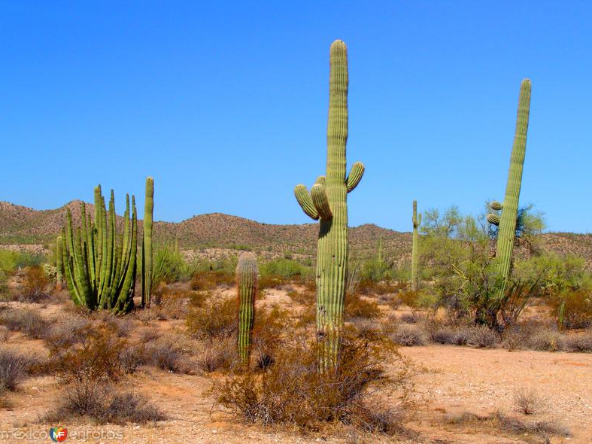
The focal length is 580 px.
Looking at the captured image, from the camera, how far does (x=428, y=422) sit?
7991mm

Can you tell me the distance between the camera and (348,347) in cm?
800

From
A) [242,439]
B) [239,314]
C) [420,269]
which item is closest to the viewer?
[242,439]

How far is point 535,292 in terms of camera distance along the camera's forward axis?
22.7 metres

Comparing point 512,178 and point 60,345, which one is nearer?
point 60,345

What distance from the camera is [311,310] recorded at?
13.7 m

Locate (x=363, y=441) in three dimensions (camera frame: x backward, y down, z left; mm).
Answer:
(-6796, 2551, -787)

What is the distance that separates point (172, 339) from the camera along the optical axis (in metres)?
13.3

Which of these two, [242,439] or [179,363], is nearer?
[242,439]

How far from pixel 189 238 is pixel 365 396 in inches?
2473

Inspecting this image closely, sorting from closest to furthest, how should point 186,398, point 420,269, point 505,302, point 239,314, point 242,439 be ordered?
1. point 242,439
2. point 186,398
3. point 239,314
4. point 505,302
5. point 420,269

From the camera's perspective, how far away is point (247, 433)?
6989 mm

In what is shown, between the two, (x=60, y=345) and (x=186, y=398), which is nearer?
(x=186, y=398)

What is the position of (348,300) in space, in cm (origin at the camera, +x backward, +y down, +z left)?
(-1920, 258, -173)

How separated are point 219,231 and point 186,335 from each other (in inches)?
2310

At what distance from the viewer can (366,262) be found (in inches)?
1350

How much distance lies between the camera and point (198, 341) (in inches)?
523

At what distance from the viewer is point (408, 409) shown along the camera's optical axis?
8.01 meters

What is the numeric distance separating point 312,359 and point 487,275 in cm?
927

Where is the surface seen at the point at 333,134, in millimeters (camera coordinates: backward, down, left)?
(-8914, -1337, -574)

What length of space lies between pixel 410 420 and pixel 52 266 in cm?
2227

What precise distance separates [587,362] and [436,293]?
17.7 feet

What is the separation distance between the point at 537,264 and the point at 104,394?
13.2m
